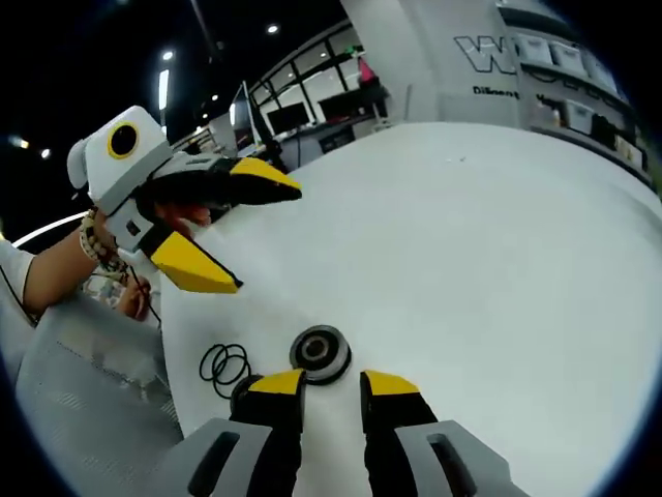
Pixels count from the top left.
> how far away is the spot at pixel (474, 109) from the camera in this shot
Reply in plain English.
The depth is 68.2 centimeters.
> What's the camera's distance to the spot at pixel (209, 139)? Reply in plain English.
Approximately 390.1 centimeters.
> Please tell me whether the spot at pixel (216, 400) or the spot at pixel (424, 243) is farther from the camera. Reply in plain English.
Looks like the spot at pixel (424, 243).
